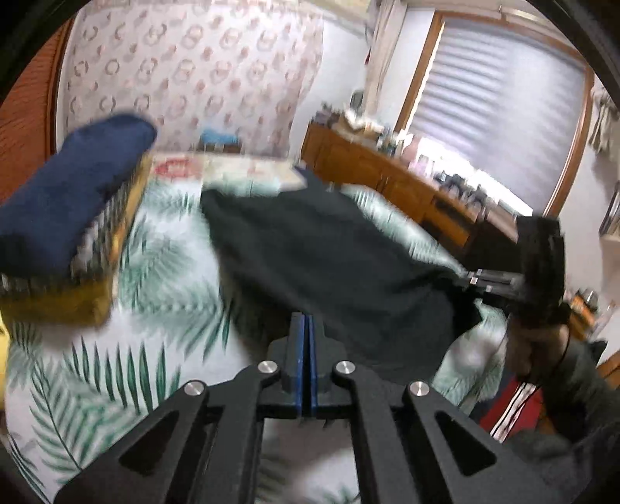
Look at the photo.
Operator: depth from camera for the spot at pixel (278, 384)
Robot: 0.071 meters
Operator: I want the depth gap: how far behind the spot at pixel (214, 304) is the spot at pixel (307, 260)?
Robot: 0.062 meters
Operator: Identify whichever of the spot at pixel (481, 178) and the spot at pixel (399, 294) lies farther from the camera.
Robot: the spot at pixel (481, 178)
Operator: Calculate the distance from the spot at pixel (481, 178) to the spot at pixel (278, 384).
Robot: 1.880 meters
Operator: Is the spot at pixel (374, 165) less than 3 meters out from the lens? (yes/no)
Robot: yes
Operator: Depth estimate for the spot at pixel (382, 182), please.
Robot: 1.559 meters
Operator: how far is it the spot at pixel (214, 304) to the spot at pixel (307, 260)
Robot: 0.113 meters
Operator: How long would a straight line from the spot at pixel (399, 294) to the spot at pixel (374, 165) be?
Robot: 1.559 meters
